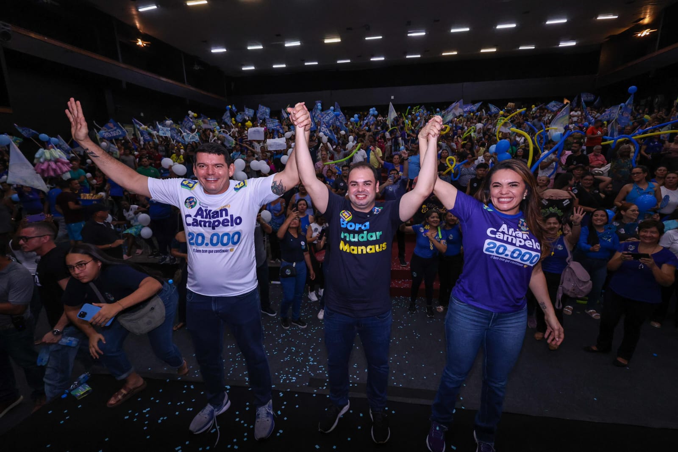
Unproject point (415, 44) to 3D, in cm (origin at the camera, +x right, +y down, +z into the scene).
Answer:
(394, -940, 1600)

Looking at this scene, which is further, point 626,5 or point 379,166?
point 626,5

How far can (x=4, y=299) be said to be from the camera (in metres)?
2.48

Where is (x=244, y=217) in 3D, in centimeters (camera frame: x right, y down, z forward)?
(-62, -5, 202)

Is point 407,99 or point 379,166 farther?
point 407,99

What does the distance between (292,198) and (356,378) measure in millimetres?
2878

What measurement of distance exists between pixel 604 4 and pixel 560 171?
31.3 ft

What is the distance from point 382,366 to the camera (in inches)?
83.2

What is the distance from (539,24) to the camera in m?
13.4

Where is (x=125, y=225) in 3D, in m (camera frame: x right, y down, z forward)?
(-5.13, -0.01, 7.42)

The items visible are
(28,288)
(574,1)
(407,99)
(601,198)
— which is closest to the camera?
(28,288)

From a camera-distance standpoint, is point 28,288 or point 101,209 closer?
point 28,288

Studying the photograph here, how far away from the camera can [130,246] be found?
20.0 ft

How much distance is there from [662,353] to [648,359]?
27 cm

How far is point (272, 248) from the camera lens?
5.90 meters

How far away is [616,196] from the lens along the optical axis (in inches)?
211

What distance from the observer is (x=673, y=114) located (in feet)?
27.8

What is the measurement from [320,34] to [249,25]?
10.5 ft

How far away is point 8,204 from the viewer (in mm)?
4898

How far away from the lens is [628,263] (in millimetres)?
2975

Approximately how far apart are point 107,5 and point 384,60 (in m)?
14.2

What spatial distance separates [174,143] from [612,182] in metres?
12.6

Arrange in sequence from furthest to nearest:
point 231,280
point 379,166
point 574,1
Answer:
point 574,1 → point 379,166 → point 231,280
